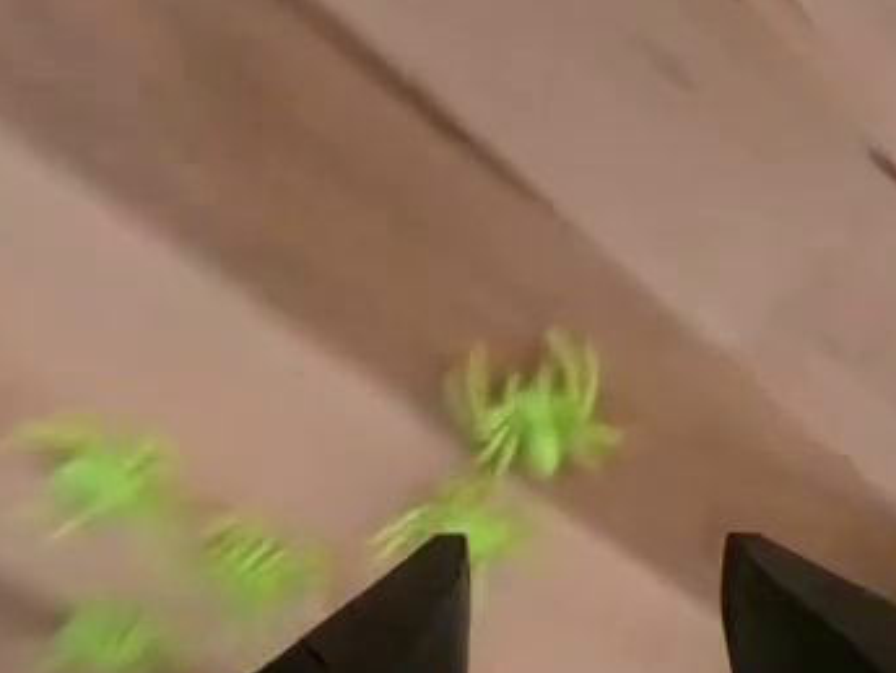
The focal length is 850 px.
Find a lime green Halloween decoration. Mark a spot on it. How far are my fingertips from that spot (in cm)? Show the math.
Where the fingertips would meet: at (610, 567), depth ≈ 10.9 cm
Lime green Halloween decoration: at (531, 427), depth ≈ 15.0 cm
Forward = object depth − fingertip depth = 15.0 − 10.9 = 4.1 cm
Right of the fingertips ≈ -1.0 cm
Down from the fingertips ≈ -1.8 cm
Straight-line distance = √(forward² + right² + down²) = √(4.1² + (-1.0)² + (-1.8)²) = 4.6 cm
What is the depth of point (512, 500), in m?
0.160
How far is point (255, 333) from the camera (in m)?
0.138
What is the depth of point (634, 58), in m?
0.113
